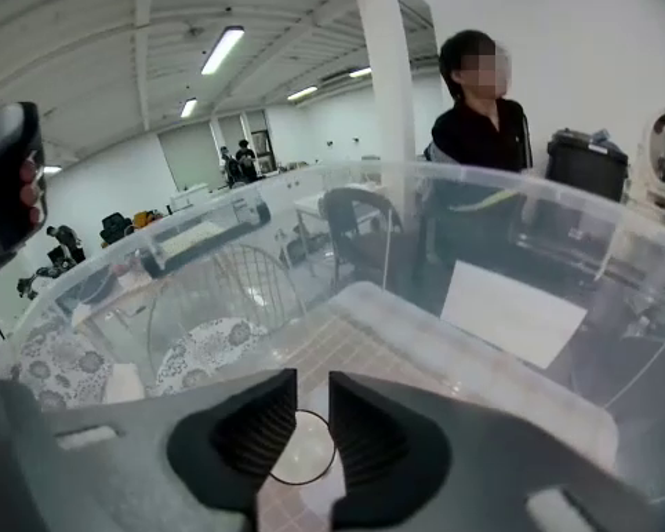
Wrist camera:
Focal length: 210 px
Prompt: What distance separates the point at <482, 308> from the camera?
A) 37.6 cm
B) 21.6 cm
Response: B

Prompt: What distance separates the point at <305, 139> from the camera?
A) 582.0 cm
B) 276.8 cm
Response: A

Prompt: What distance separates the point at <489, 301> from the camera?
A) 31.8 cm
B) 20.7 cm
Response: B

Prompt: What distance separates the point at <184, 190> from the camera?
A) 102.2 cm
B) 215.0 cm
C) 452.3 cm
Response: C

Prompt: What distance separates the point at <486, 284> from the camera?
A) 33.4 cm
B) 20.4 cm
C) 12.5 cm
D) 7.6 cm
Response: B

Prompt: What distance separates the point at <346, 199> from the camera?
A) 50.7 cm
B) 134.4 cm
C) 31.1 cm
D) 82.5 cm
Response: C

